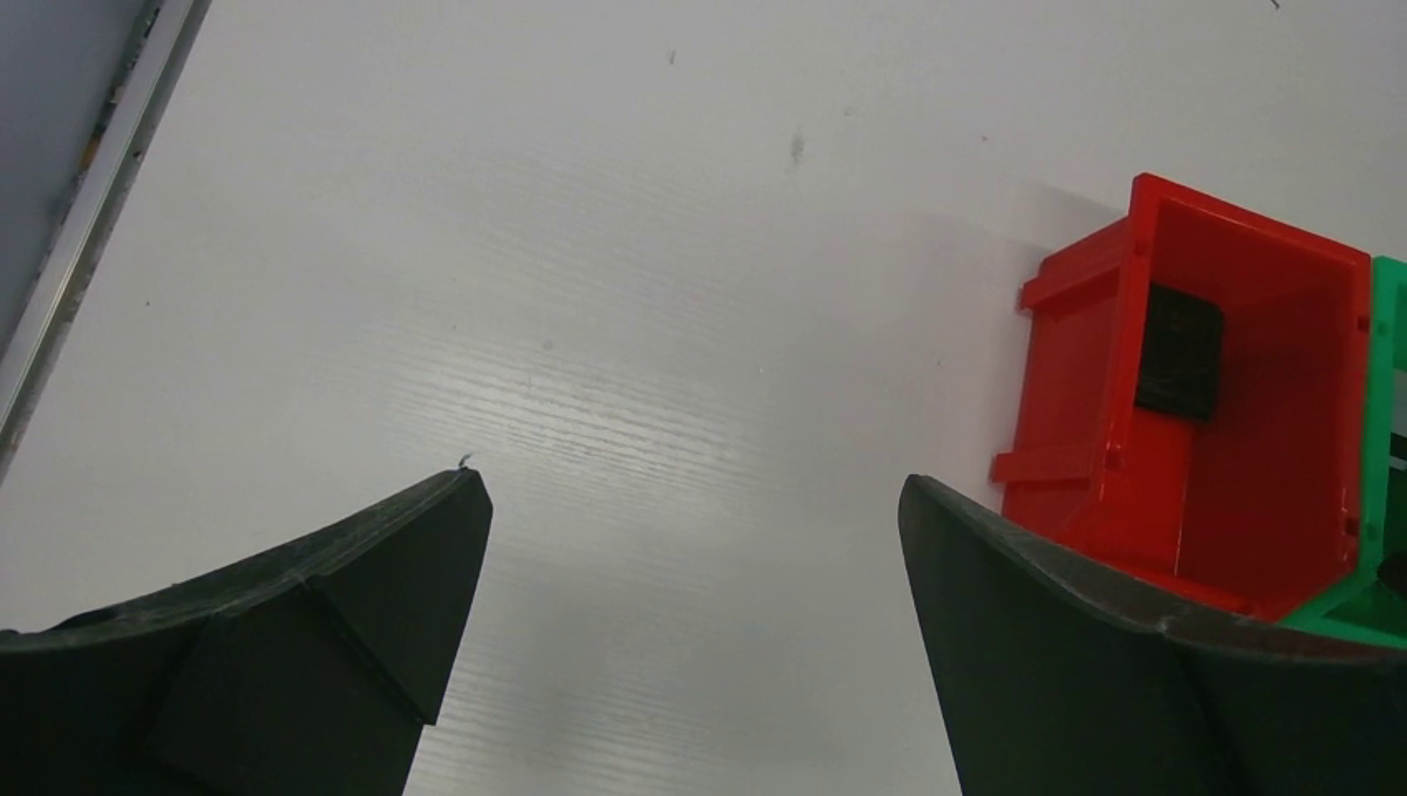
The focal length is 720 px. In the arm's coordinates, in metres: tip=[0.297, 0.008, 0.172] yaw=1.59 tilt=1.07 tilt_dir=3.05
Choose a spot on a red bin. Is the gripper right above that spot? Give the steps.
Red bin: at (1180, 465)
Going straight down, the gripper lands at: (632, 507)
Gap right in the picture ≈ 0.278 m
Gap up in the picture ≈ 0.025 m
Picture right, in the arm's axes = (cos(yaw), sin(yaw)) = (cos(1.59), sin(1.59)) = (-0.019, 1.000)
Picture up, in the arm's axes = (-sin(yaw), cos(yaw)) = (-1.000, -0.019)
Move = gap right × picture right + gap up × picture up = 0.278 × (-0.019, 1.000) + 0.025 × (-1.000, -0.019) = (-0.030, 0.278) m
New position = tip + move = (0.297, 0.008) + (-0.030, 0.278) = (0.267, 0.286) m
Length of the move = √((-0.030)² + 0.278²) = 0.280 m
Lined up (within 0.02 m)? 0.280 ≥ 0.02, so no
